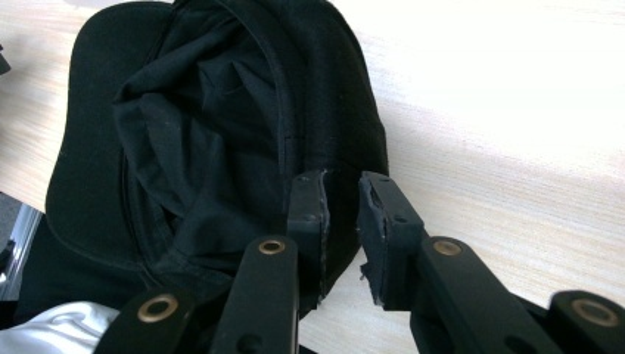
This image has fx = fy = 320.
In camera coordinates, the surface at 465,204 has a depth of 21.8 centimetres.
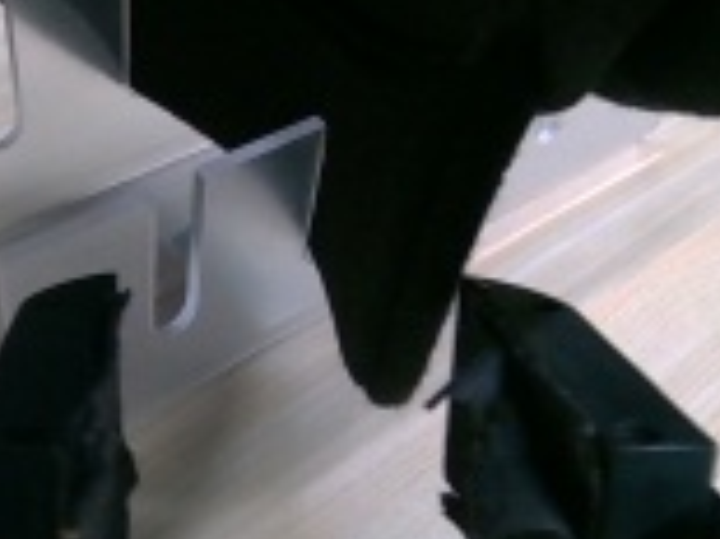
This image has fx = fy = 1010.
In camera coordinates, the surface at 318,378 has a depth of 23.9 centimetres.
